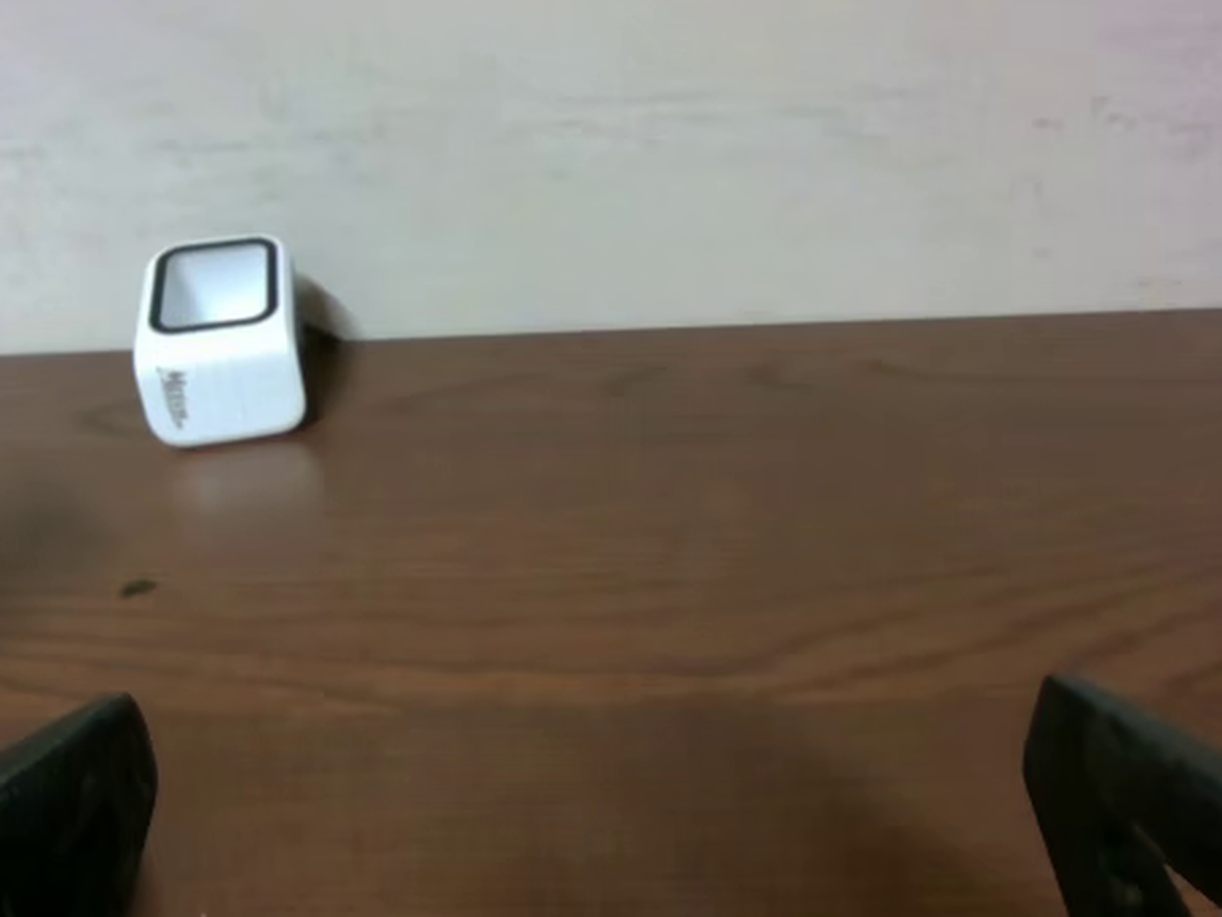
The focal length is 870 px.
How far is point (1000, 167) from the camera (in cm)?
53.8
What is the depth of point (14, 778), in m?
0.073
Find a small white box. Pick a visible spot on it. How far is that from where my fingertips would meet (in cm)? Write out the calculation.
Where the fingertips would meet: at (571, 766), depth ≈ 9.5 cm
Small white box: at (221, 328), depth ≈ 47.5 cm
Ahead = object depth - fingertip depth = 47.5 - 9.5 = 38.0 cm
Right of the fingertips ≈ -19.3 cm
Down from the fingertips ≈ -10.0 cm
Total distance = √(ahead² + right² + down²) = √(38.0² + (-19.3)² + (-10.0)²) = 43.8 cm
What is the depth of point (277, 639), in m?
0.358
